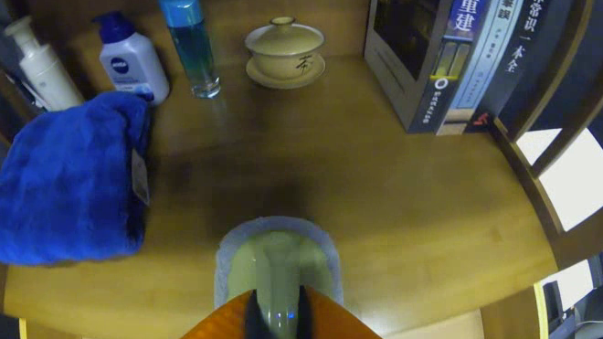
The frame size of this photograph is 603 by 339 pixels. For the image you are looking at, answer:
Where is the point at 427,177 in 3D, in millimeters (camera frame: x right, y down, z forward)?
(114, 8, 254)

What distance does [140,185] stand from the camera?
0.716 ft

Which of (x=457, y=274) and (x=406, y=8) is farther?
(x=406, y=8)

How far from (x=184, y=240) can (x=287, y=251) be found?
4.17 inches

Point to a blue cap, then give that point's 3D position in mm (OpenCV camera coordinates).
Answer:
(115, 27), at (-175, -160, 216)

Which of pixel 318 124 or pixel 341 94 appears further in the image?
pixel 341 94

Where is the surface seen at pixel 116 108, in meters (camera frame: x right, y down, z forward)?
(-0.157, -0.062, 0.216)

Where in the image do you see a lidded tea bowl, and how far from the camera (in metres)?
(285,52), 0.269 metres

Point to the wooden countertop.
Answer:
(407, 202)

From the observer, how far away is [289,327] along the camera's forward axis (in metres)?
0.12

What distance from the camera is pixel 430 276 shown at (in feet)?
0.65

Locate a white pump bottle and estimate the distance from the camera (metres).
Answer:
(44, 68), 0.214 metres

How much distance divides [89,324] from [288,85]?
326 mm

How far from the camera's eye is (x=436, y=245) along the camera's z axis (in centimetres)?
21.3

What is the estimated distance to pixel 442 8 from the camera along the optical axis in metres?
0.17

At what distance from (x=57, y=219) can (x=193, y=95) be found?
22.5 cm

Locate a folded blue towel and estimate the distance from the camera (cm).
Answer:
(68, 184), 17.5 cm

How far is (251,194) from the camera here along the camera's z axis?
0.798ft

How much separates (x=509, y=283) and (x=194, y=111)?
0.37 metres

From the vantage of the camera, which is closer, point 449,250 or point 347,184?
point 449,250

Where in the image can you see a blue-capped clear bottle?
(191,43)

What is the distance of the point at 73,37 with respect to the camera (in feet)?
0.84

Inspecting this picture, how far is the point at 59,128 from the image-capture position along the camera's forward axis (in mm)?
218
